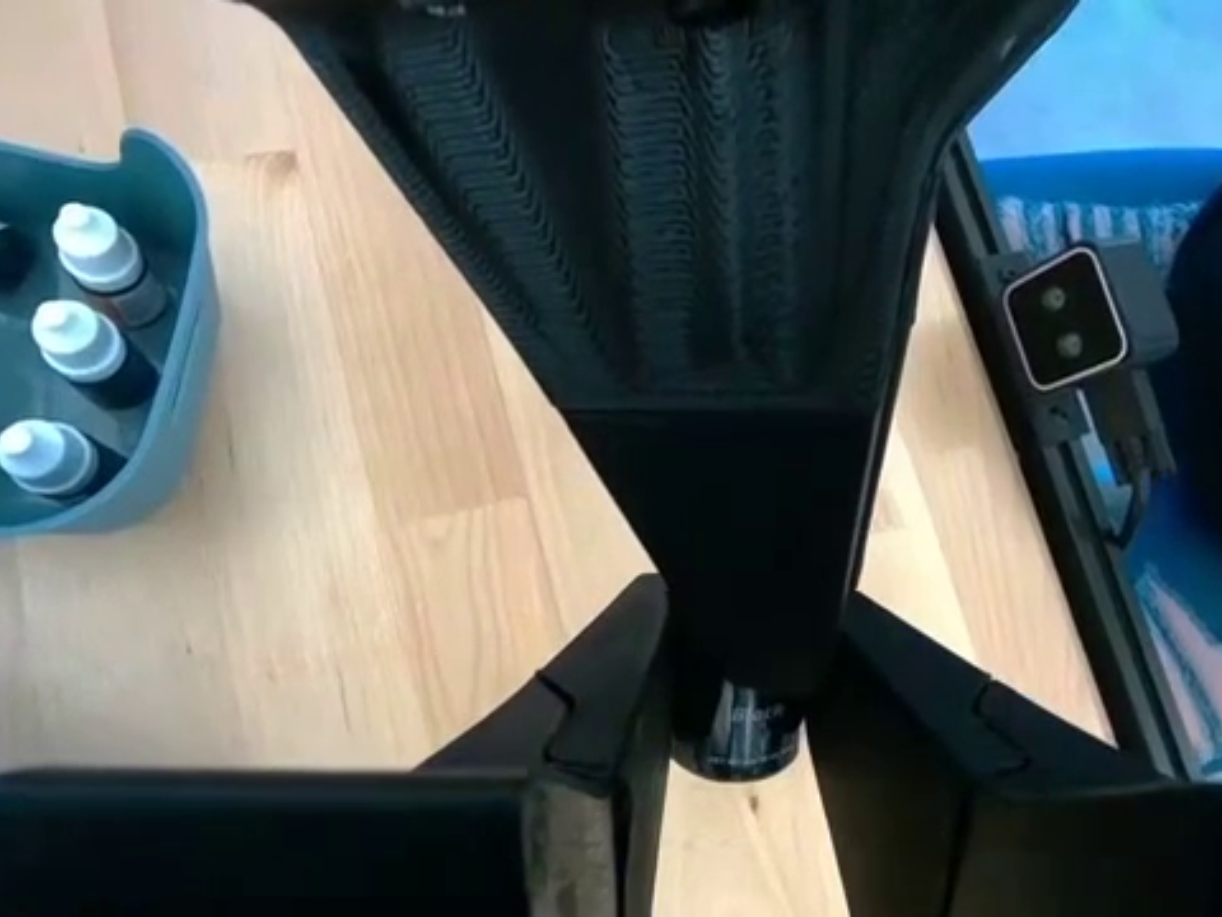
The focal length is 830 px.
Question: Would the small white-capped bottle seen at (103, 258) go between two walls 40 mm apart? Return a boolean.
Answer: True

